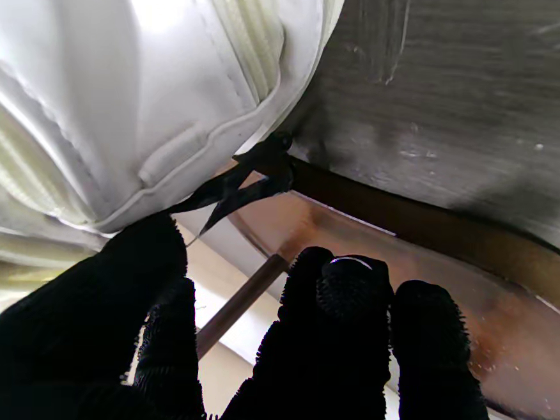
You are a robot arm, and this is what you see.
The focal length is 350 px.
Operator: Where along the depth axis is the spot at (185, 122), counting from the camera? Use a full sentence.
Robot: The photo places the spot at (185, 122) at a depth of 7.8 centimetres.
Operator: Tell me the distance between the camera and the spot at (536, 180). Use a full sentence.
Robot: The estimated depth of the spot at (536, 180) from the camera is 7.8 centimetres.
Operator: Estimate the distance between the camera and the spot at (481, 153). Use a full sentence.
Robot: In this image, the depth of the spot at (481, 153) is roughly 8.3 centimetres.
